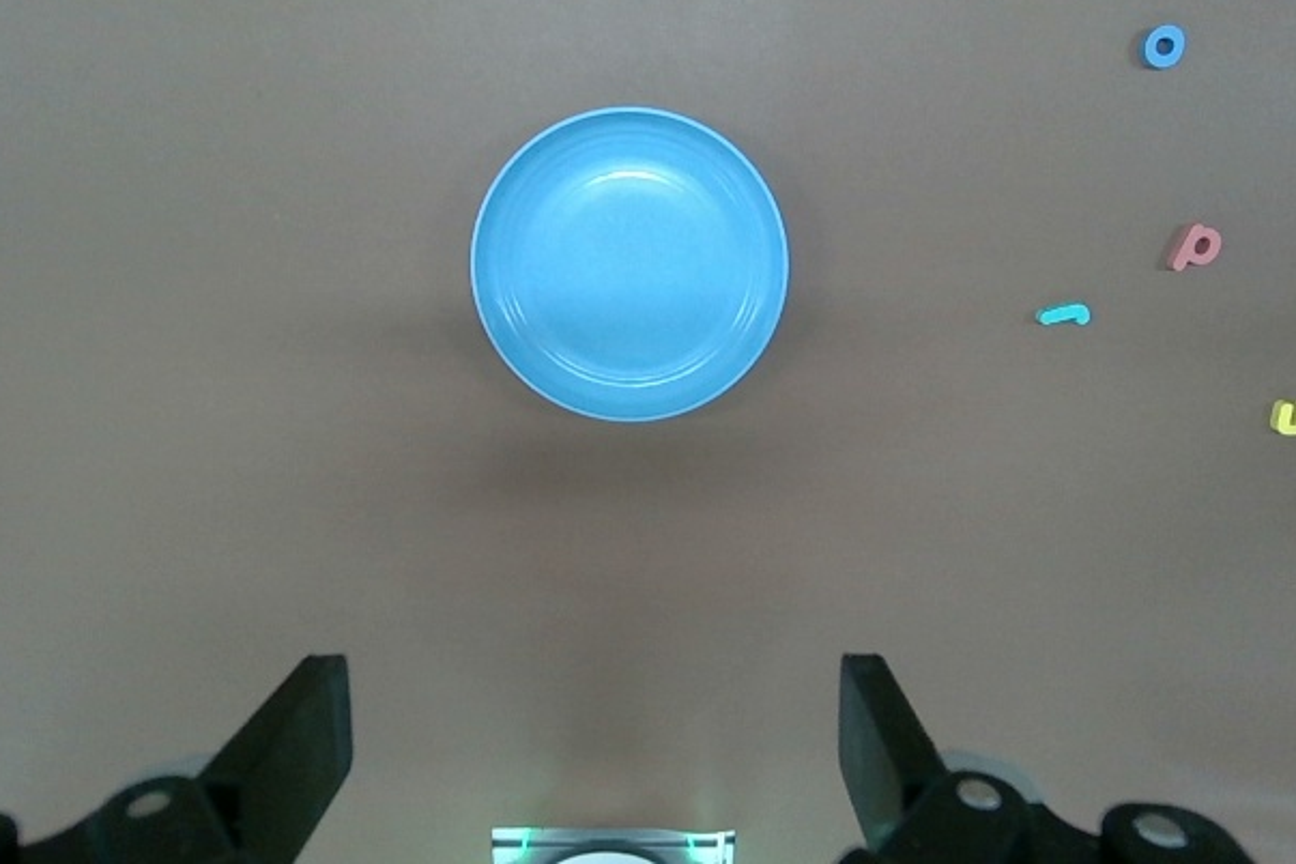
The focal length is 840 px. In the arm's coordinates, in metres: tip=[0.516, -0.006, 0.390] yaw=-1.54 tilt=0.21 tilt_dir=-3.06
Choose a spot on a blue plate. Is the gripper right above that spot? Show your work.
Blue plate: pixel (630, 239)
Where the gripper would land: (625, 278)
Gap right in the image ≈ 0.004 m
Gap up in the image ≈ 0.025 m
Image right, in the arm's axes = (cos(yaw), sin(yaw)) = (cos(-1.54), sin(-1.54)) = (0.031, -1.000)
Image up, in the arm's axes = (-sin(yaw), cos(yaw)) = (1.000, 0.031)
Move = gap right × image right + gap up × image up = 0.004 × (0.031, -1.000) + 0.025 × (1.000, 0.031) = (0.025, -0.003) m
New position = tip + move = (0.516, -0.006) + (0.025, -0.003) = (0.541, -0.009) m
Distance to move = √(0.025² + (-0.003)²) = 0.025 m
Lined up (within 0.02 m)? 0.025 ≥ 0.02, so no
